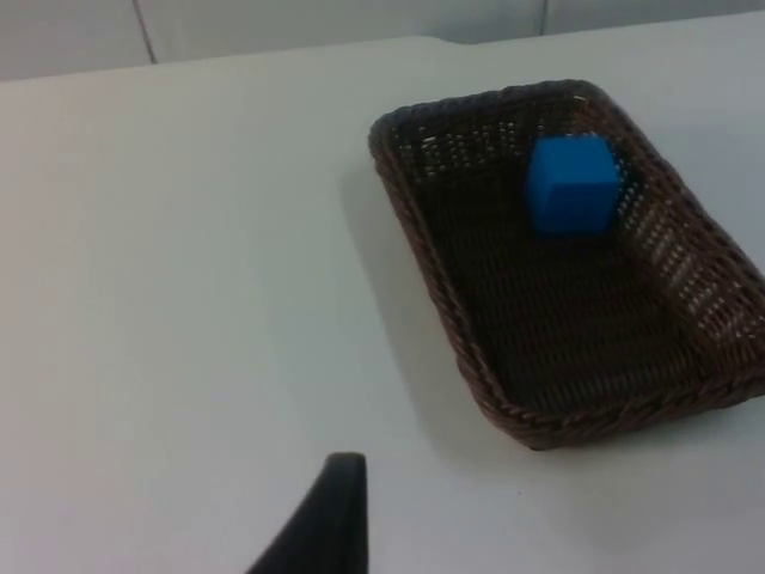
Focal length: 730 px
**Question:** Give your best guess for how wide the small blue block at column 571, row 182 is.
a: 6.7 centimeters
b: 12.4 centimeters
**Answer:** a: 6.7 centimeters

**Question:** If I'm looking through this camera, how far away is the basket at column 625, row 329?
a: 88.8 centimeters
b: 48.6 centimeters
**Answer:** b: 48.6 centimeters

